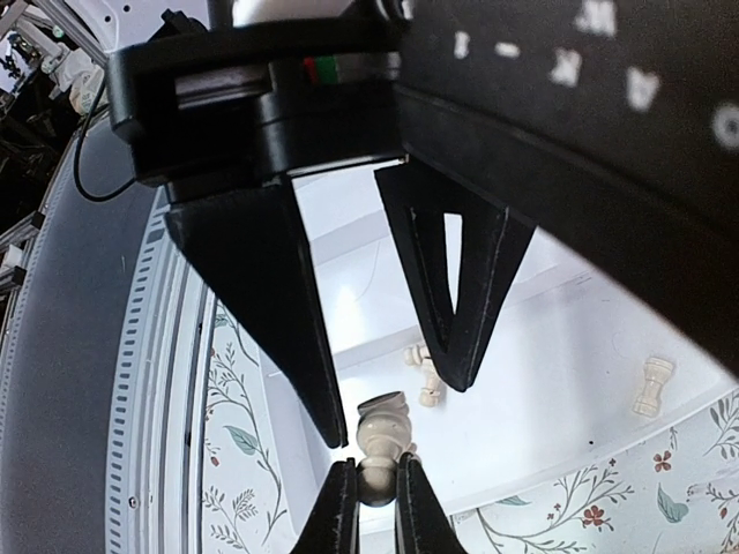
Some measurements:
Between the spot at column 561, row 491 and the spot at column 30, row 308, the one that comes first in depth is the spot at column 561, row 491.
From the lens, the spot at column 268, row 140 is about 6 cm away.
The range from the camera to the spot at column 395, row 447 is 10 cm.
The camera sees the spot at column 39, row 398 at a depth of 37 cm.
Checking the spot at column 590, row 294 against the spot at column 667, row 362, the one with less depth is the spot at column 667, row 362.
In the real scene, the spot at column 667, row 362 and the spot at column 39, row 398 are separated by 64 cm, point to point.
